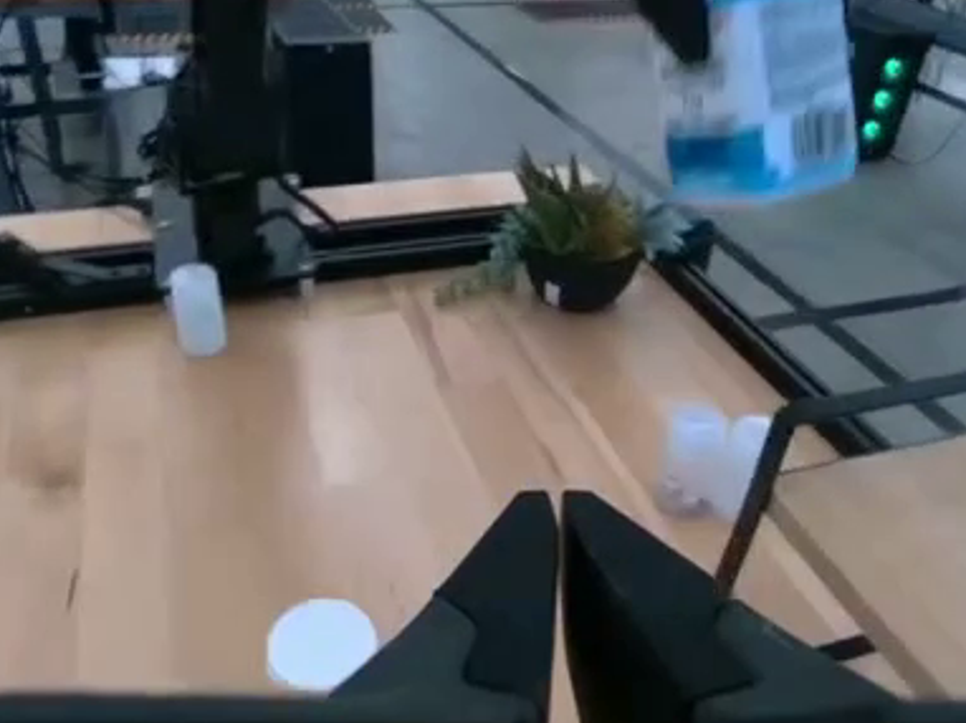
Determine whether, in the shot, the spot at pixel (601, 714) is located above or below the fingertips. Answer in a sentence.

In the shot, the spot at pixel (601, 714) is below the fingertips.

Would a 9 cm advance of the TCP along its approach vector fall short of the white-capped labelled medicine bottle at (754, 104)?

yep

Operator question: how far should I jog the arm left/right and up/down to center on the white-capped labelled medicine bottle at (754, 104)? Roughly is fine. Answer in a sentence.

The move is 6 cm to the right and 5 cm up.

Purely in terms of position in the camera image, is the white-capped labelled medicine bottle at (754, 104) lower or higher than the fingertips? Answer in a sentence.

In the camera image, the white-capped labelled medicine bottle at (754, 104) appears higher than the fingertips.

